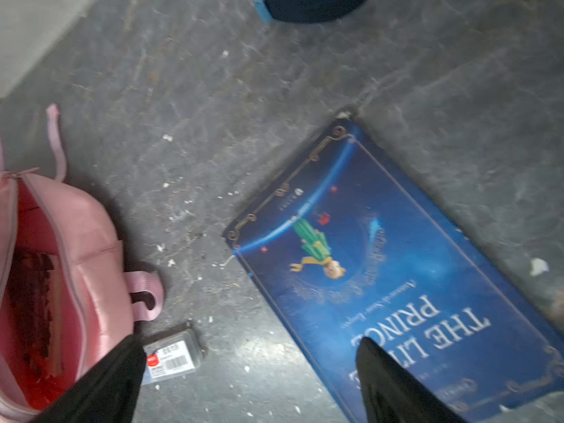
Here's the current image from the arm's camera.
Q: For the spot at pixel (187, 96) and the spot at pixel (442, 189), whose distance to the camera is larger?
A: The spot at pixel (187, 96), it's more distant.
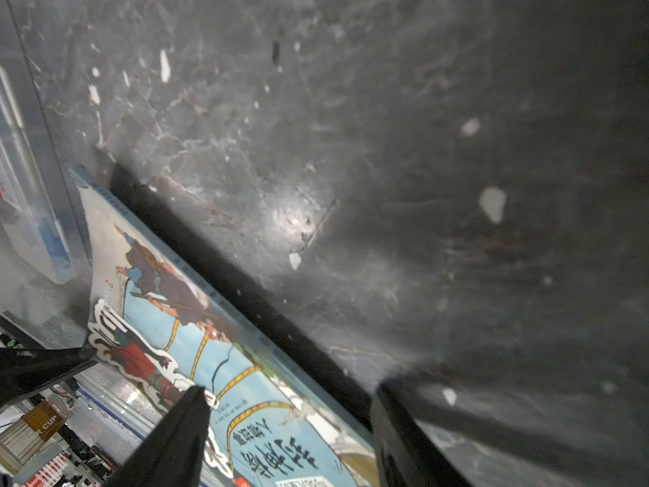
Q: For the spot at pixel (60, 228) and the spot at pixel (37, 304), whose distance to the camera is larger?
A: The spot at pixel (37, 304), it's more distant.
